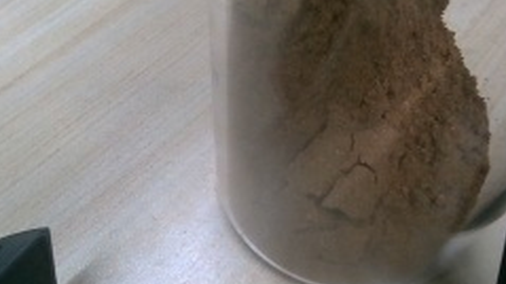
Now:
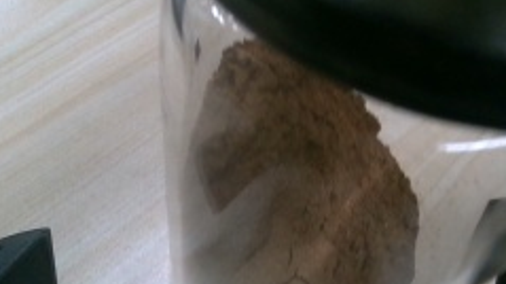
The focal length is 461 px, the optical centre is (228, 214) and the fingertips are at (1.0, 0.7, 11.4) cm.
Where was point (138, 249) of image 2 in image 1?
[181, 163]
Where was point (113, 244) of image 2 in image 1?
[154, 160]
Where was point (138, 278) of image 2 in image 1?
[182, 192]
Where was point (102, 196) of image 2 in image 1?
[140, 112]
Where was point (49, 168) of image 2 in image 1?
[83, 88]
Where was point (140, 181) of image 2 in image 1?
[179, 95]
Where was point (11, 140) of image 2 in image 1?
[43, 62]
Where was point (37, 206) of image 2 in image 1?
[73, 125]
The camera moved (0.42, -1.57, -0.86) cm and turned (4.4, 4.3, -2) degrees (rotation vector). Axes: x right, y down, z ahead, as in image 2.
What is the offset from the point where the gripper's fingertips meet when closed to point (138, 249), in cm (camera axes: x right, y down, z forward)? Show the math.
In image 1: (181, 163)
Lens distortion: small
Corrected for the turn = (181, 163) rotated by (-4.4, -4.3, 2) degrees = (147, 196)
Disparity in y = 196 − 249 = -53 px
Pixels from centre = 196 − 214 = -18 px
Depth = (focal length × move down − pixels from centre × move ahead) / disparity = (461 × (-1.57) − (-18) × (-0.86)) / (-53) = (-723.77 − 15.48) / (-53) = -739.25 / (-53) = 13.9 cm
Right of the camera = (x − centre x) × depth / focal length = (138 − 228) × 13.9 / 461 = -2.7 cm
Down from the camera = (y − centre y) × depth / focal length = (249 − 214) × 13.9 / 461 = 1.1 cm
Offset = (right, down, depth) − fingertips = (-2.7, 1.1, 13.9) − (1.0, 0.7, 11.4) = (-3.7, 0.4, 2.5) cm
Between the fingers? no
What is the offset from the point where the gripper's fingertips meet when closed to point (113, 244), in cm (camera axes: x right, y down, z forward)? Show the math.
In image 1: (154, 160)
Lens distortion: small
Corrected for the turn = (154, 160) rotated by (-4.4, -4.3, 2) degrees = (120, 192)
Disparity in y = 192 − 244 = -52 px
Pixels from centre = 192 − 214 = -22 px
Depth = (focal length × move down − pixels from centre × move ahead) / disparity = (461 × (-1.57) − (-22) × (-0.86)) / (-52) = (-723.77 − 18.92) / (-52) = -742.69 / (-52) = 14.3 cm
Right of the camera = (x − centre x) × depth / focal length = (113 − 228) × 14.3 / 461 = -3.6 cm
Down from the camera = (y − centre y) × depth / focal length = (244 − 214) × 14.3 / 461 = 0.9 cm
Offset = (right, down, depth) − fingertips = (-3.6, 0.9, 14.3) − (1.0, 0.7, 11.4) = (-4.6, 0.2, 2.9) cm
Between the fingers? no
